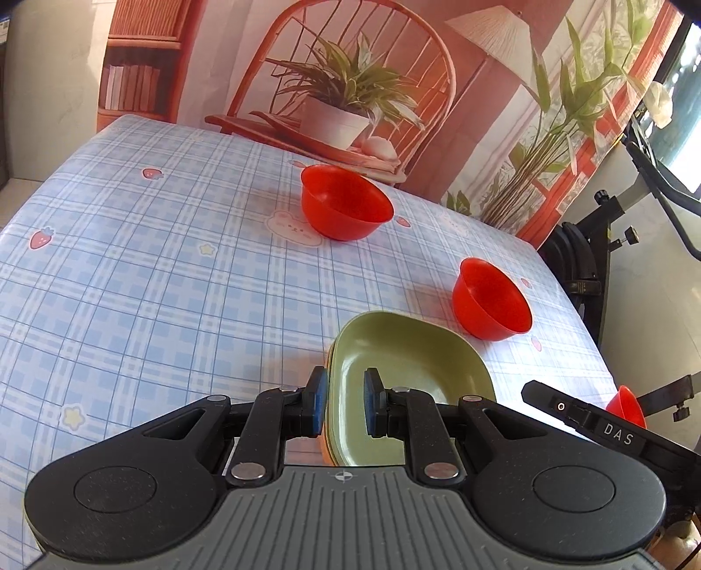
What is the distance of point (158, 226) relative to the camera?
0.925 ft

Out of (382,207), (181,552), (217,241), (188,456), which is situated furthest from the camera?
(382,207)

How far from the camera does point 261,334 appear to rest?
0.259m

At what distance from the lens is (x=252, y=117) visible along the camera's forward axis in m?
0.589

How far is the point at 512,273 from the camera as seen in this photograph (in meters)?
0.548

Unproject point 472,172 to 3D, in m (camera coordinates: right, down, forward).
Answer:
(0.323, -0.310, 0.737)

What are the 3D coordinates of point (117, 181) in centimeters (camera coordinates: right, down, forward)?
(-26.1, -13.3, 29.5)

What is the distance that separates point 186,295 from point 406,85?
58.8 centimetres

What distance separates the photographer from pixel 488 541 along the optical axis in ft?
0.129

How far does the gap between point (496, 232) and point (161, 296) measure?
668mm

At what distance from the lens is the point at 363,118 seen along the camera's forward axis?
0.611m

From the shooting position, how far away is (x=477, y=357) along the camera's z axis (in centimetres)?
25.2

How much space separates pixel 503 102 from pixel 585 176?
387 mm

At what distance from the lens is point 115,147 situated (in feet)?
1.095

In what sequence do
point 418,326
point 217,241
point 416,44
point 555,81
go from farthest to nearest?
1. point 555,81
2. point 416,44
3. point 217,241
4. point 418,326

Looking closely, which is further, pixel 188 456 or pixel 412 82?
pixel 412 82

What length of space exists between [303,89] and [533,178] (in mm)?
627

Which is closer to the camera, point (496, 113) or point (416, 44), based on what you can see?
point (416, 44)

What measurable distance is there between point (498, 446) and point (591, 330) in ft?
3.333

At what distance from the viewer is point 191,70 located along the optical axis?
475mm

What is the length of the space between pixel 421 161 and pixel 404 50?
0.903ft

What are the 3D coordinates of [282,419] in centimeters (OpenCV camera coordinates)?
(-1.8, 3.7, 9.1)

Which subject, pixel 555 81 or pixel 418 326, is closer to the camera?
pixel 418 326
